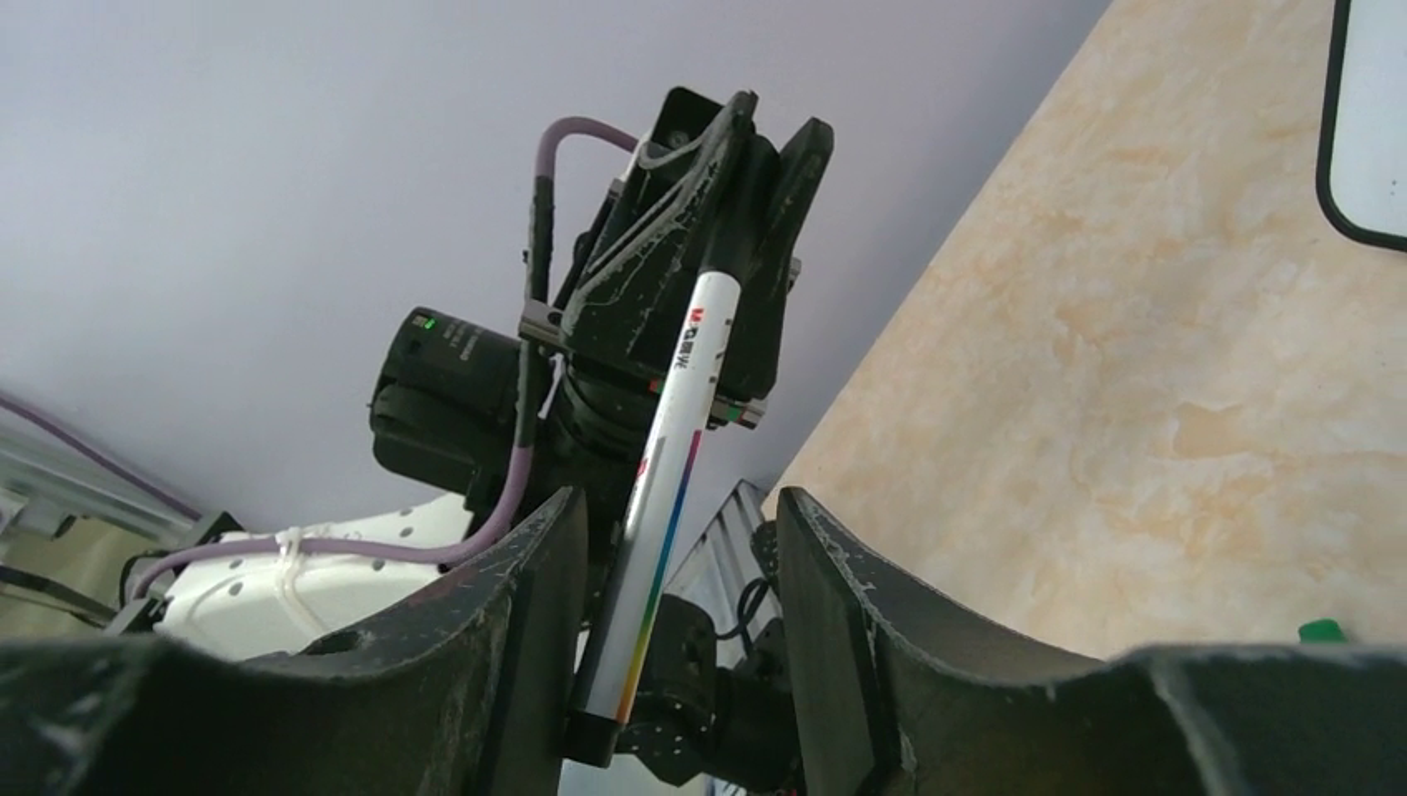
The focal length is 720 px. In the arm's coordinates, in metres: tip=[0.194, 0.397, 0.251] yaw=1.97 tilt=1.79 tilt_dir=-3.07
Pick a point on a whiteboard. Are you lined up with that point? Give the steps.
Whiteboard: at (1364, 90)
Spot straight below the gripper: below the image
Gap right in the image: about 0.200 m
Gap up in the image: about 0.163 m
Image right, in the arm's axes = (cos(yaw), sin(yaw)) = (cos(1.97), sin(1.97)) = (-0.389, 0.921)
Image up, in the arm's axes = (-sin(yaw), cos(yaw)) = (-0.921, -0.389)
Move = gap right * image right + gap up * image up = 0.200 * (-0.389, 0.921) + 0.163 * (-0.921, -0.389) = (-0.228, 0.121) m
Goal = tip + move = (0.194, 0.397) + (-0.228, 0.121) = (-0.034, 0.518) m
Distance to move = sqrt((-0.228)^2 + 0.121^2) = 0.258 m
Lined up (within 0.02 m)? 0.258 >= 0.02, so no
